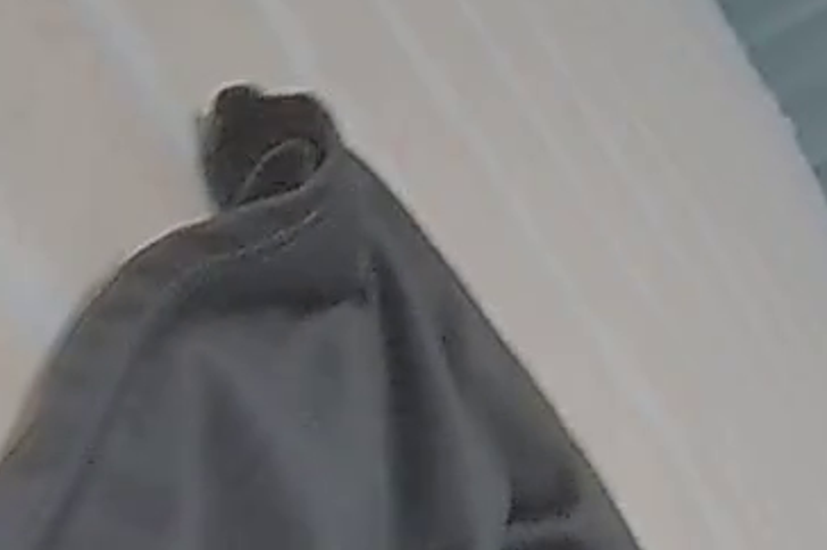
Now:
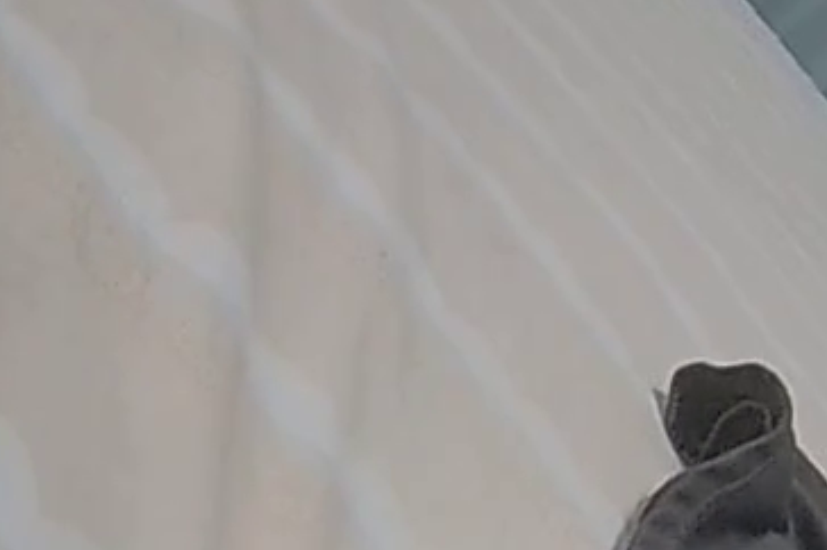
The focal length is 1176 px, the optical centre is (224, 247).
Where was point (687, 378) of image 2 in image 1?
[231, 104]
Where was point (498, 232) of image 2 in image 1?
out of view
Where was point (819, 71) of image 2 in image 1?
out of view
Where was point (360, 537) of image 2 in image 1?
out of view
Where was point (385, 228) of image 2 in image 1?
out of view
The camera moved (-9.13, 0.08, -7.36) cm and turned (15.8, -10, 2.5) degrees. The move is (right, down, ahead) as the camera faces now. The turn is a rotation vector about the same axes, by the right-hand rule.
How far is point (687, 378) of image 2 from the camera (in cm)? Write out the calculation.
Same point in image 1: (231, 104)
Lens distortion: too large to triangulate
Depth ~ 34.1 cm
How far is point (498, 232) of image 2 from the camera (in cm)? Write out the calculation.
Same point in image 1: out of view, so can't triangulate
Depth ~ 34.0 cm
